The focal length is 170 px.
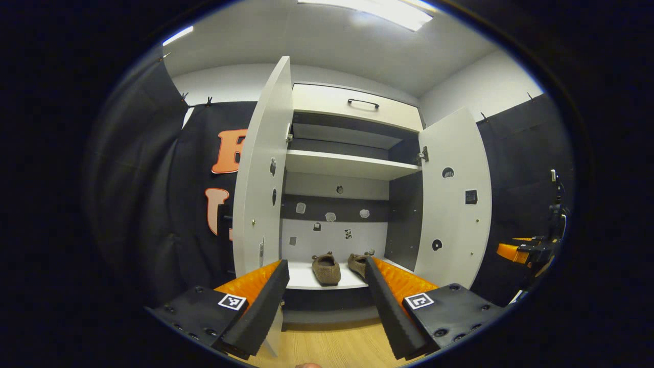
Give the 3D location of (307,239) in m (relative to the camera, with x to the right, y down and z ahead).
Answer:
(-0.085, 0.270, 0.690)

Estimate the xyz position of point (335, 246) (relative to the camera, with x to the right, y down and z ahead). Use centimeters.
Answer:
(4.1, 31.2, 70.2)

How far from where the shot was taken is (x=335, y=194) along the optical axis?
72.3 centimetres

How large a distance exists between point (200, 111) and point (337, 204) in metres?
1.19

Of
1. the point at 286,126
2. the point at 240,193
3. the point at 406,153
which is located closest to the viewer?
the point at 240,193

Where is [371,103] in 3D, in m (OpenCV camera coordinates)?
(0.159, -0.336, 0.498)

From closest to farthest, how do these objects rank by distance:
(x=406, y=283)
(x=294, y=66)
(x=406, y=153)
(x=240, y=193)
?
(x=406, y=283) < (x=240, y=193) < (x=406, y=153) < (x=294, y=66)

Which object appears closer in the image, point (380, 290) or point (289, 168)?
point (380, 290)

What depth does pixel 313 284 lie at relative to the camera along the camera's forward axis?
453 millimetres

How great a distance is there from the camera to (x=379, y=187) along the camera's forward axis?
2.450ft

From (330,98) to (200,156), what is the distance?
0.81 metres

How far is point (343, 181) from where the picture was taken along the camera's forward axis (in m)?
0.73

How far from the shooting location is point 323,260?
1.803 feet

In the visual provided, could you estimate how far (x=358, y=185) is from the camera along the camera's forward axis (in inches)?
29.01

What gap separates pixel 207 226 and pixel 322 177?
2.369 ft

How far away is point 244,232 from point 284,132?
0.32 m

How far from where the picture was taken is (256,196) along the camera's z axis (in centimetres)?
22.1

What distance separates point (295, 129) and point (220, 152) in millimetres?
500

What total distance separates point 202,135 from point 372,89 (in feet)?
6.50

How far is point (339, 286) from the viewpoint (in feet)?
1.46

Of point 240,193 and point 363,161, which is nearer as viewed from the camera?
point 240,193

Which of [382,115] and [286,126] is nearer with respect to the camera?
[286,126]

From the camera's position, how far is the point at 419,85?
5.535 ft
